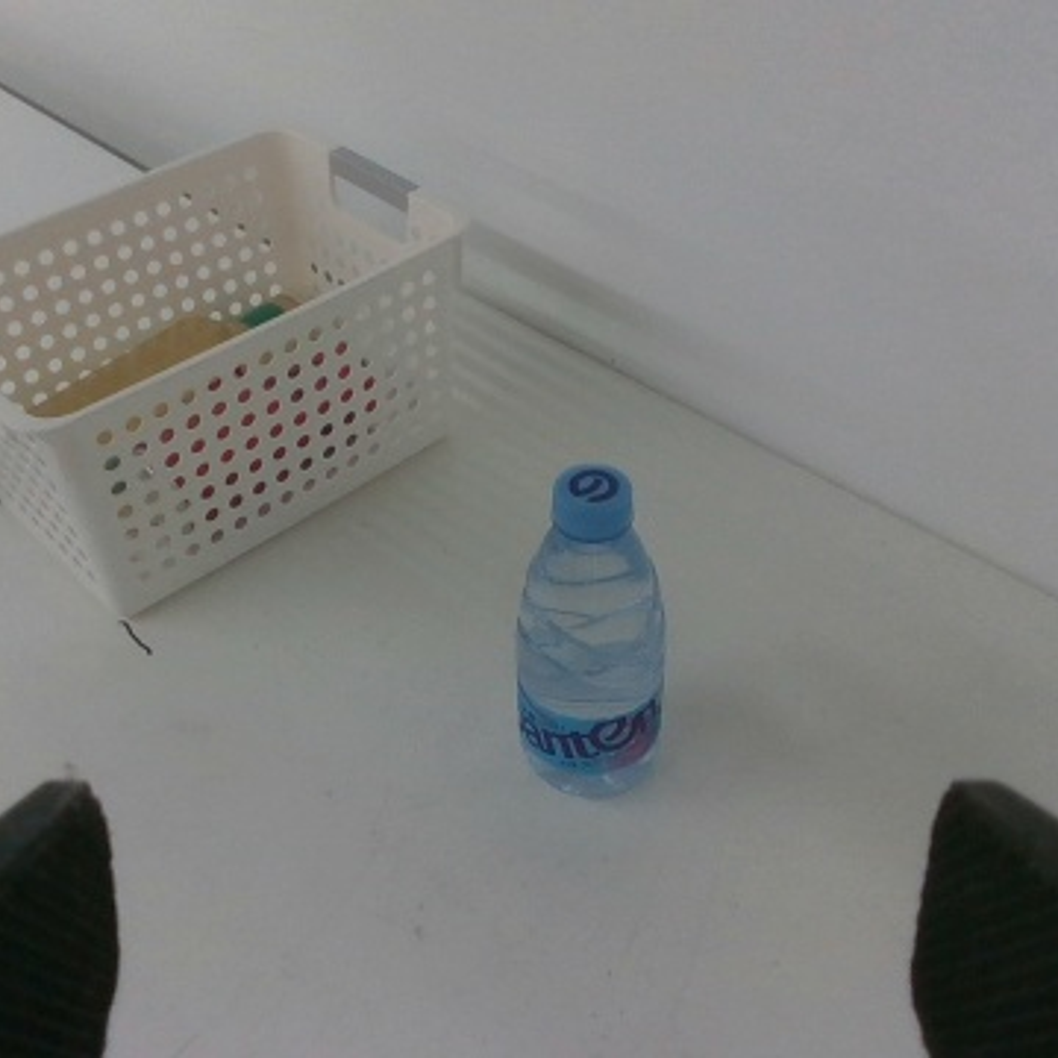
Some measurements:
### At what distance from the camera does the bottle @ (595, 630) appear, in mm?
526 mm

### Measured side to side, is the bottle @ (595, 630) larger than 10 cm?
No

